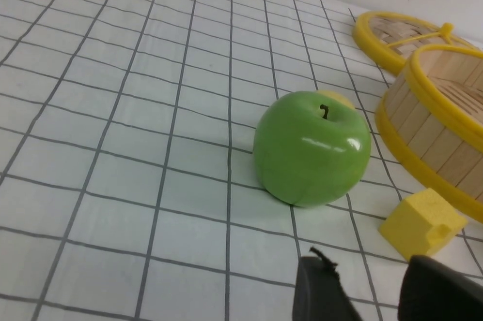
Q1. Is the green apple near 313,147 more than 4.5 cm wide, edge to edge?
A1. Yep

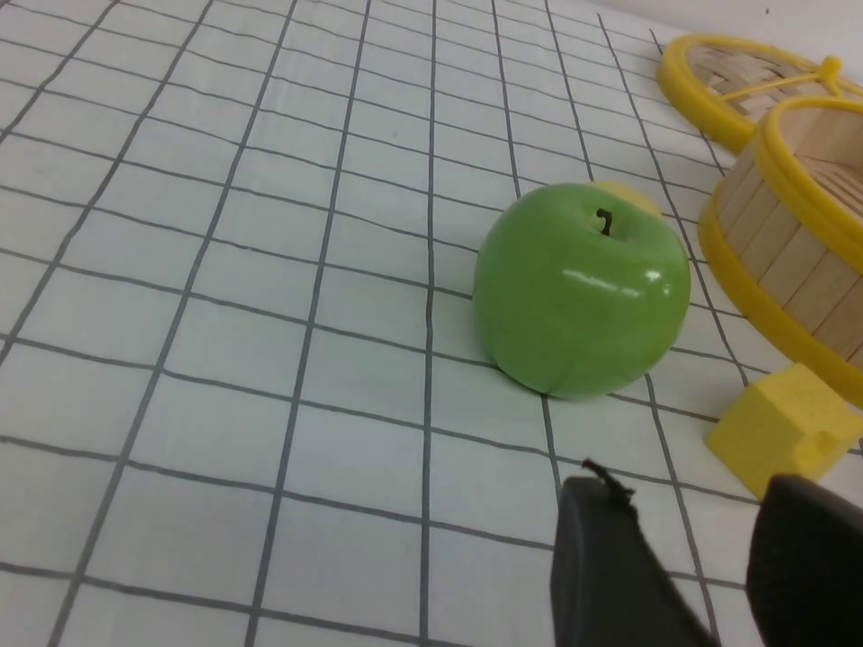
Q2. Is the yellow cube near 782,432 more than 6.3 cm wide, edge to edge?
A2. Nope

